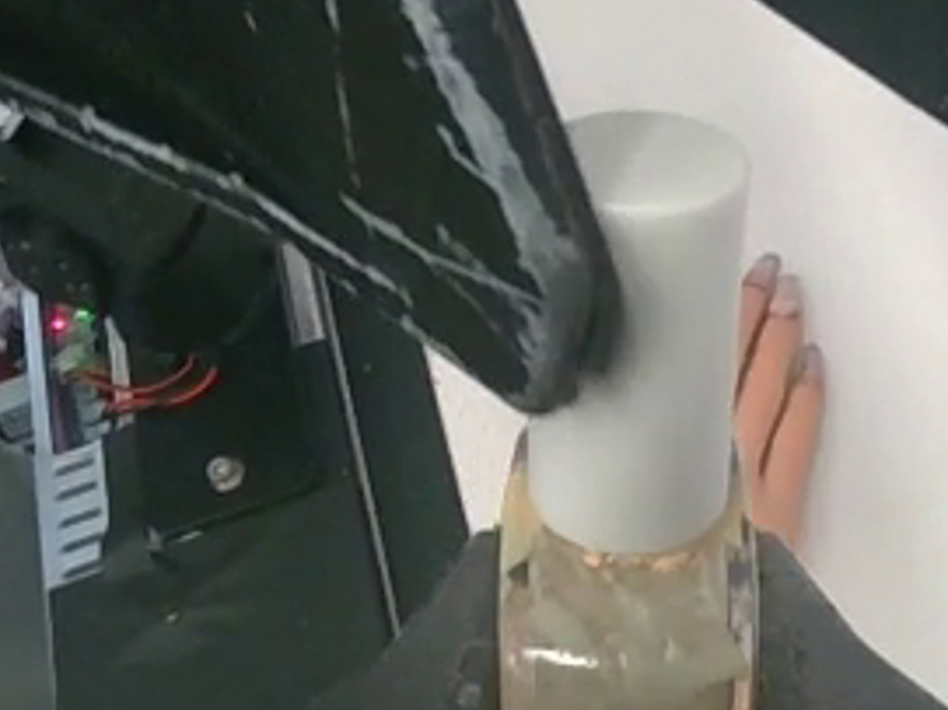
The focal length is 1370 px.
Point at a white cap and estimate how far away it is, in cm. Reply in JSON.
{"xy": [627, 463], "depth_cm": 10.2}
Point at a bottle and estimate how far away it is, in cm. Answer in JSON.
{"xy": [627, 550], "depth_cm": 10.6}
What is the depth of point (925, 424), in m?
0.496
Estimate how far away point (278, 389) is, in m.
0.539
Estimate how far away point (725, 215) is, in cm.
9.4
